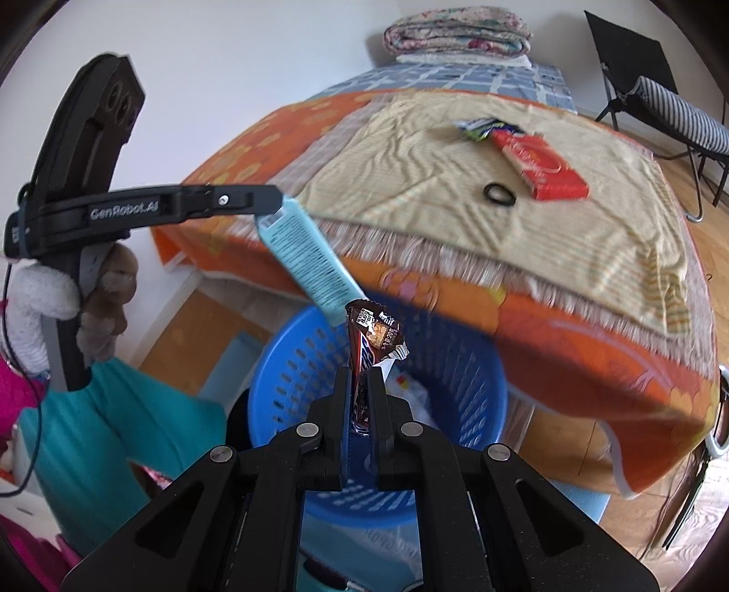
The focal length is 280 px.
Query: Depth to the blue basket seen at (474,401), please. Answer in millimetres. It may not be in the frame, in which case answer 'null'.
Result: about 286 mm
